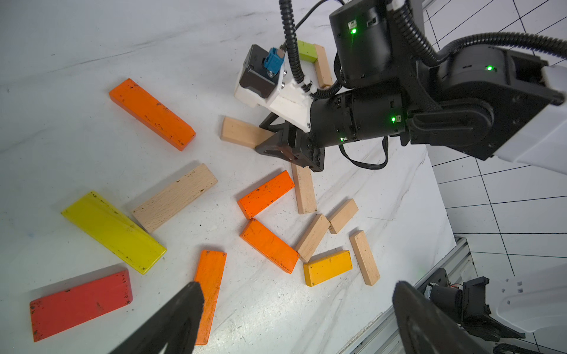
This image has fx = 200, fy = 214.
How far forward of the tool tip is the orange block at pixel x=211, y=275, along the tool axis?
9.6 centimeters
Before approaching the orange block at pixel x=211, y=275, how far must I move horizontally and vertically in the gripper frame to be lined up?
Left: 9.3 centimeters, down: 11.3 centimeters
